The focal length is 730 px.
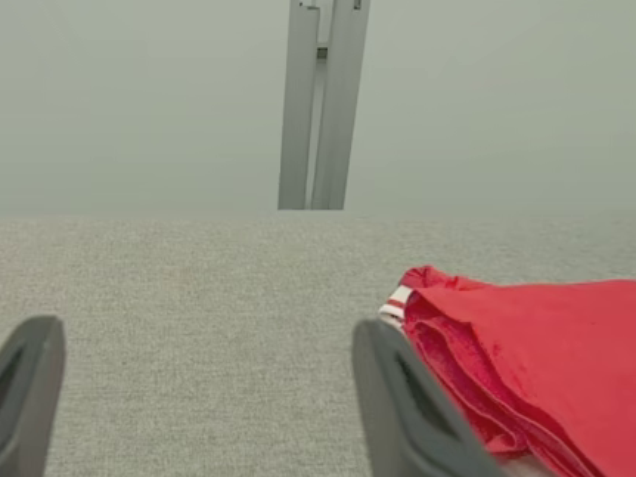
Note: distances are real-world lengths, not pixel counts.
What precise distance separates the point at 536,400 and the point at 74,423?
17.7 centimetres

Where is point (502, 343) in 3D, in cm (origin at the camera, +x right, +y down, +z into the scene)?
(7.3, 4.2, 30.2)

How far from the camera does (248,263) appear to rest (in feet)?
1.41

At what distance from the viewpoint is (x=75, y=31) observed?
0.74 m

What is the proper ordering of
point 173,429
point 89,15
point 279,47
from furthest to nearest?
point 279,47
point 89,15
point 173,429

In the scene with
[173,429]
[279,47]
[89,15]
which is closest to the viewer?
[173,429]

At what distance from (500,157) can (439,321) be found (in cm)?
59.6

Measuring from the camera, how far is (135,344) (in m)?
0.33

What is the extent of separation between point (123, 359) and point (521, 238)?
29.0 cm

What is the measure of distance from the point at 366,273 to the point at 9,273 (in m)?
0.21

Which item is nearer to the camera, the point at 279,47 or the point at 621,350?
the point at 621,350

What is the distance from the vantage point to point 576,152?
0.90 m

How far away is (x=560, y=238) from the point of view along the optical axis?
50.8 centimetres

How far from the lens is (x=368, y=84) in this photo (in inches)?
32.21

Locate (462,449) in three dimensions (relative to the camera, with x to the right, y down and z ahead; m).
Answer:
(0.017, 0.024, 0.086)

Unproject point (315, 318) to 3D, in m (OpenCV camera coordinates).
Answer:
(-0.002, 0.041, 0.372)

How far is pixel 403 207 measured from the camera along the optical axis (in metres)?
0.89

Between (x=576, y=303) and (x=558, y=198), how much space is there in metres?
0.62

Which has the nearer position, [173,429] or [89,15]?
[173,429]

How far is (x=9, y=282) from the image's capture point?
37.9 cm

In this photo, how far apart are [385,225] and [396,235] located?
1.9cm

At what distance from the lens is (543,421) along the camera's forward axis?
26.0 cm

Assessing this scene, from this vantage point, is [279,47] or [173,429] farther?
[279,47]
